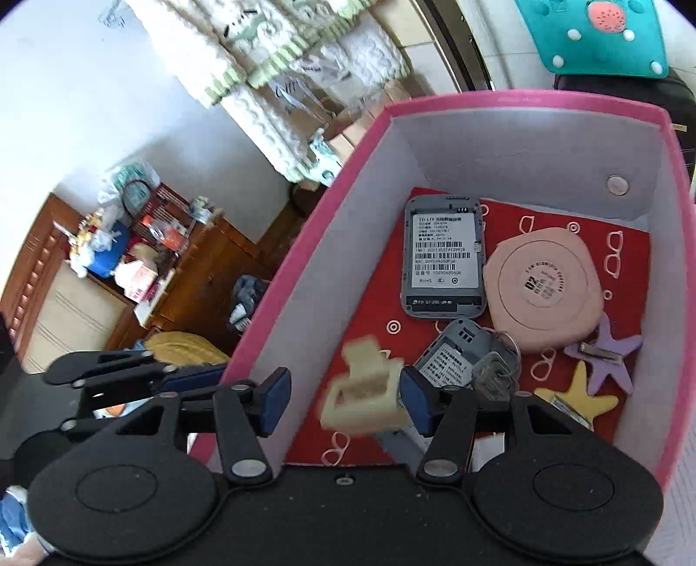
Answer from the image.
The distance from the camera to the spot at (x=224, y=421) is 7.4 centimetres.
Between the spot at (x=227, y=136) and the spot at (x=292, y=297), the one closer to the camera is the spot at (x=292, y=297).
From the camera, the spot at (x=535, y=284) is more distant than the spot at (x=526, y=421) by 9.9 centimetres.
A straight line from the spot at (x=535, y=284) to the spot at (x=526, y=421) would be 12.6 centimetres long.
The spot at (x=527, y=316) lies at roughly 16.7 centimetres from the camera.
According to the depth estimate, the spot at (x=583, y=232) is 17.8 centimetres from the camera.
